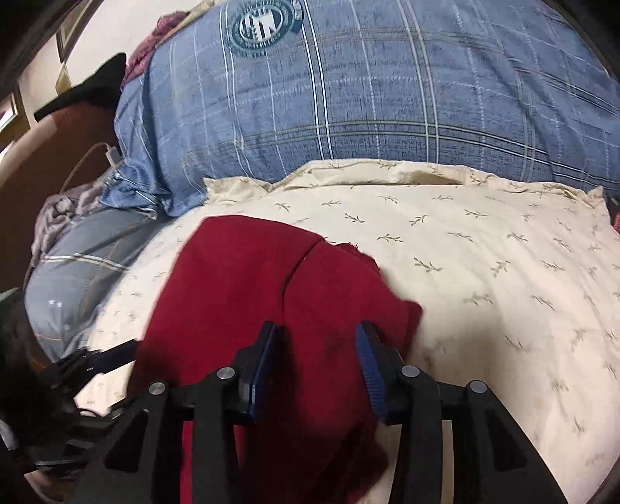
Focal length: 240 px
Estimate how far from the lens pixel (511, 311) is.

5.1 in

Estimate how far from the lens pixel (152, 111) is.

14.2 in

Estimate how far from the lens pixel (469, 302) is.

5.9 in

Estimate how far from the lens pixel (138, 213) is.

16.8 in

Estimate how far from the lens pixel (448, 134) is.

9.6 in

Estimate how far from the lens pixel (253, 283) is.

6.0 in

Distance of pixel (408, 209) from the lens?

9.6 in

